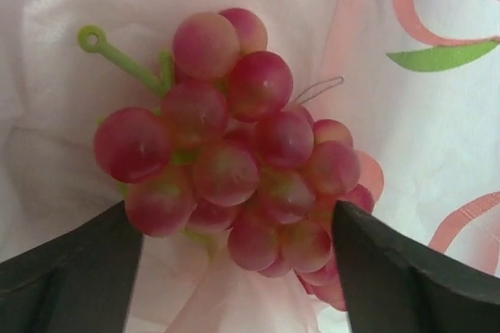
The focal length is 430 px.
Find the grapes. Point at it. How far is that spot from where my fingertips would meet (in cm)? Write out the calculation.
Where the fingertips would meet: at (236, 208), depth ~ 14.9 cm
Grapes: at (229, 167), depth ~ 11.5 cm
Ahead = object depth - fingertip depth = 11.5 - 14.9 = -3.4 cm
Right of the fingertips ~ -0.1 cm
Down from the fingertips ~ -1.5 cm
Straight-line distance = sqrt(ahead**2 + right**2 + down**2) = sqrt((-3.4)**2 + (-0.1)**2 + (-1.5)**2) = 3.7 cm
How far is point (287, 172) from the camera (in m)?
0.126
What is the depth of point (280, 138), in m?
0.120
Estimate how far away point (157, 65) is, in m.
0.128
